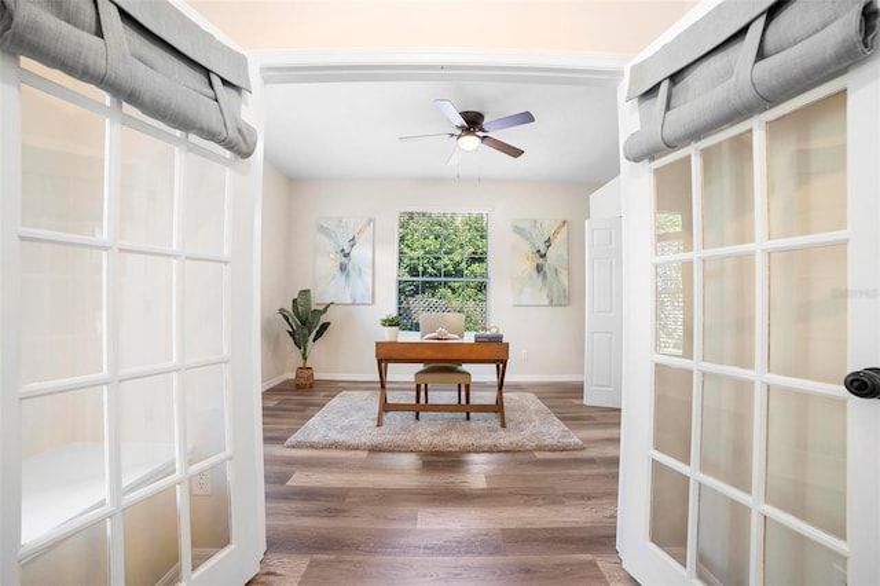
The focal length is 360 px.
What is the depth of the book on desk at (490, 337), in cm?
310.2
